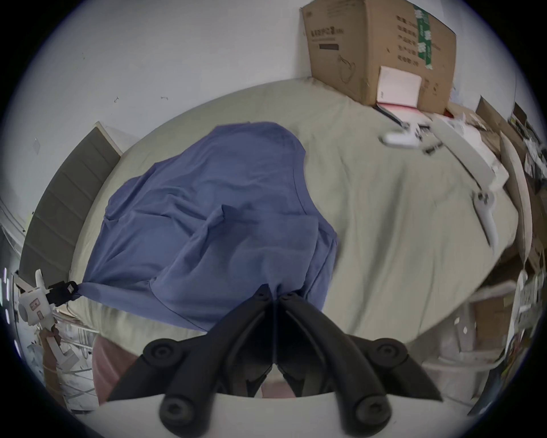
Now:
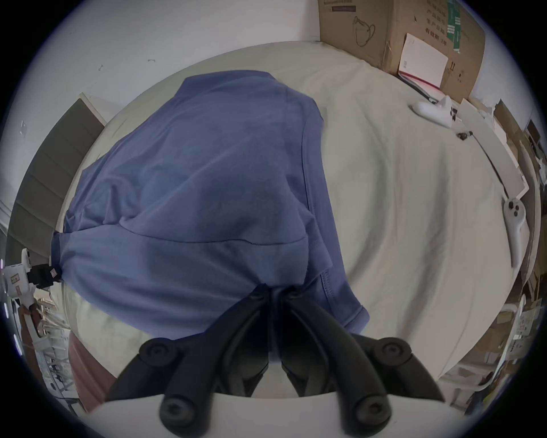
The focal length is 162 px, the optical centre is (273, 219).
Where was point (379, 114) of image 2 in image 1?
[352, 155]
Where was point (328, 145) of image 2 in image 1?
[313, 186]
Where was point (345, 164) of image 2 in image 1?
[322, 198]
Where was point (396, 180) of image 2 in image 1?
[357, 203]
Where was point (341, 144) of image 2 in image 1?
[321, 184]
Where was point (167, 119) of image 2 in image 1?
[200, 164]
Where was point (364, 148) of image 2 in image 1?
[336, 185]
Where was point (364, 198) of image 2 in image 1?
[334, 217]
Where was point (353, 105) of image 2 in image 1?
[333, 151]
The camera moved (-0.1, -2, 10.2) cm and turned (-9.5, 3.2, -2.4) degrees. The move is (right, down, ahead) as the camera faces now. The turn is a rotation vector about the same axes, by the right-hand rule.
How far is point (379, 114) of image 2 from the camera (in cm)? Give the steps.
Match in image 1: (352, 155)
Lens distortion: too large to triangulate
Estimated depth ≈ 16.2 cm
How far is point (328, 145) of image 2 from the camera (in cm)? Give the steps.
Match in image 1: (313, 186)
Lens distortion: too large to triangulate
Estimated depth ≈ 14.6 cm
